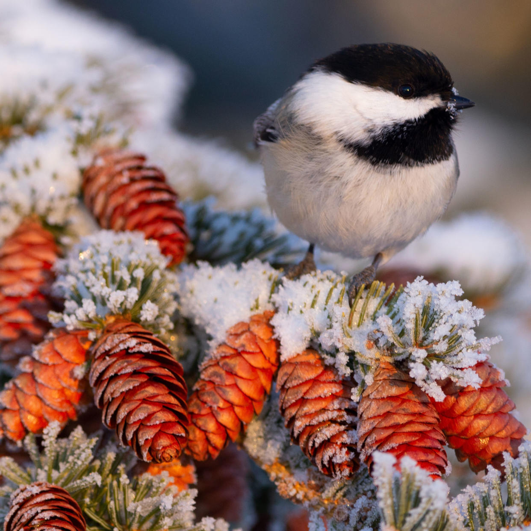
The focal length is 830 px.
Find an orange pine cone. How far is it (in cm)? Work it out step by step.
Position in the image: (231, 386)
Edge pixels: (195, 458), (269, 311)
Apparent span = sqrt((269 - 195)**2 + (458 - 311)**2) = 165 px
Physical span ~ 3.9 cm
Depth = focal length * physical span / apparent span = 830 * 3.9 / 165 = 19.6 cm
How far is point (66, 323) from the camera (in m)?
0.203
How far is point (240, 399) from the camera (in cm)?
19.4
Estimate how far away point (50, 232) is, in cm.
24.3
